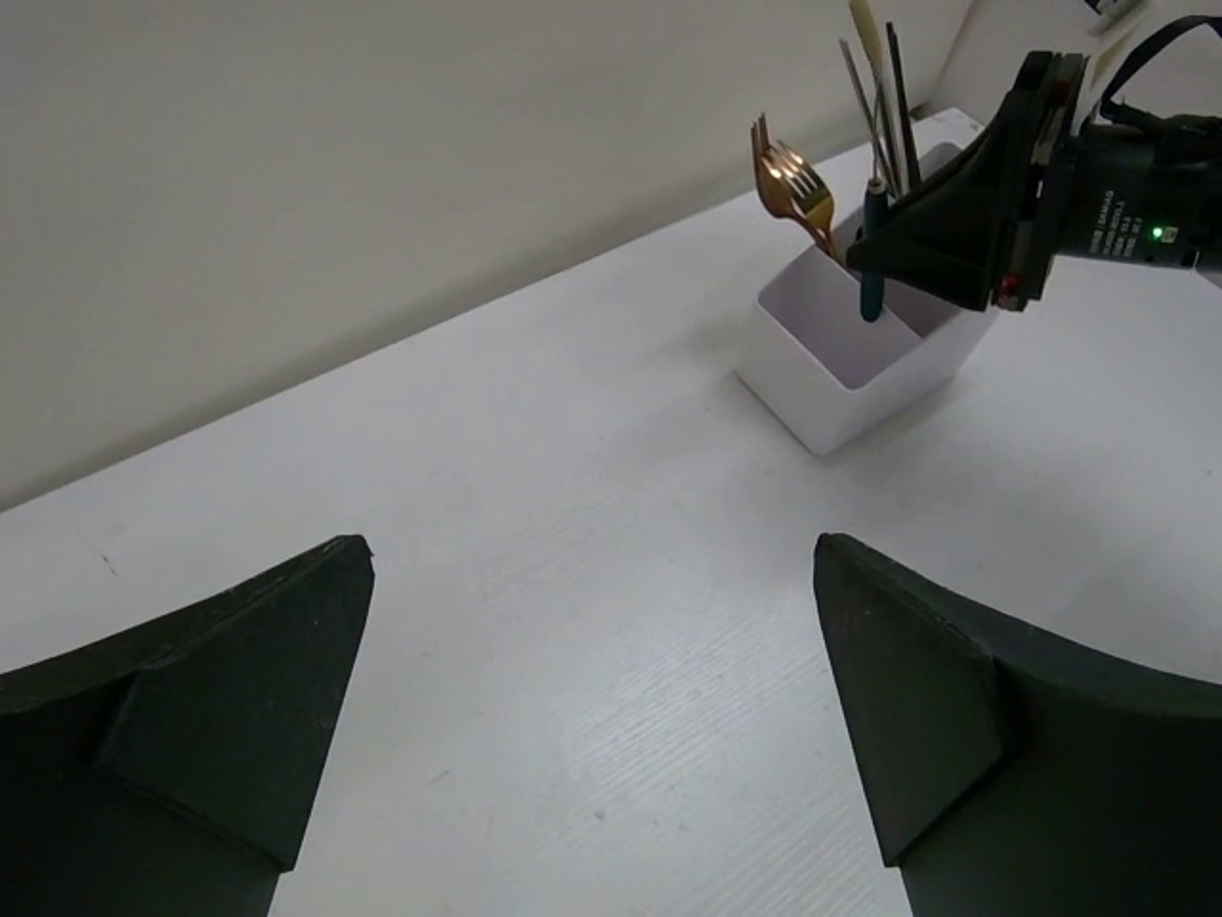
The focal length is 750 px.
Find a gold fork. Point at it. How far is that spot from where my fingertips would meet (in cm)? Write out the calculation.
Where the fingertips would meet: at (587, 550), depth ≈ 14.9 cm
Gold fork: at (791, 190), depth ≈ 43.5 cm
Forward = object depth - fingertip depth = 43.5 - 14.9 = 28.6 cm
Right of the fingertips ≈ 10.8 cm
Down from the fingertips ≈ -17.9 cm
Distance = √(forward² + right² + down²) = √(28.6² + 10.8² + (-17.9)²) = 35.4 cm
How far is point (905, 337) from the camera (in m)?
0.437
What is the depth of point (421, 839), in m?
0.358
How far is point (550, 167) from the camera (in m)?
0.505
